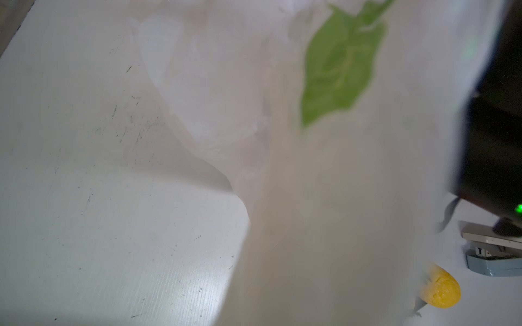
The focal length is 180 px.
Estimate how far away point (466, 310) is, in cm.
32.9
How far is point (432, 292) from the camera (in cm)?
26.6
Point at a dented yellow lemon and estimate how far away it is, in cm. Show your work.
Pixel: (441, 290)
Edges: (432, 305), (450, 275)
Span in the image = √((450 − 432)² + (305 − 275)²) = 35 px
Real span ≈ 5.0 cm
Depth = focal length × real span / span in the image = 180 × 5.0 / 35 = 25.7 cm
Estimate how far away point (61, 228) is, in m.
0.220
